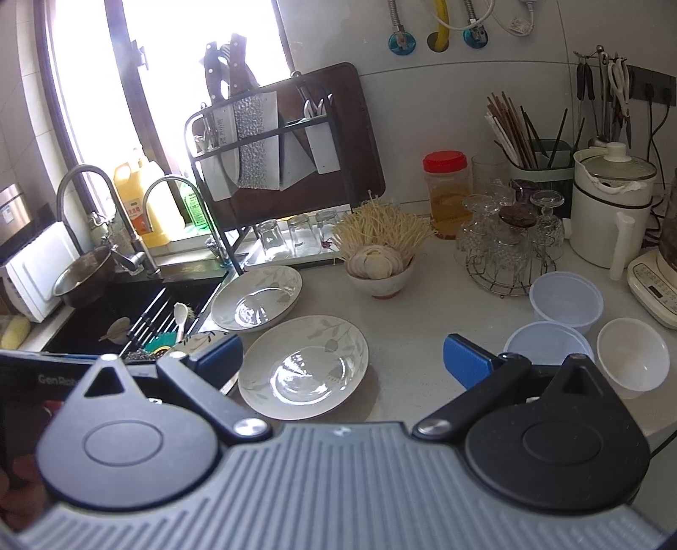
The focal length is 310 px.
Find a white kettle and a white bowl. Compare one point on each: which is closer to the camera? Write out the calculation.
White kettle: at (605, 210), depth ≈ 37.7 cm
White bowl: at (381, 289), depth ≈ 48.0 cm
Depths: 37.7 < 48.0
Closer: white kettle
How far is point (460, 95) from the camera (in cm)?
55.6
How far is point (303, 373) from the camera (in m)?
0.416
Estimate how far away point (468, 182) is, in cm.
58.5
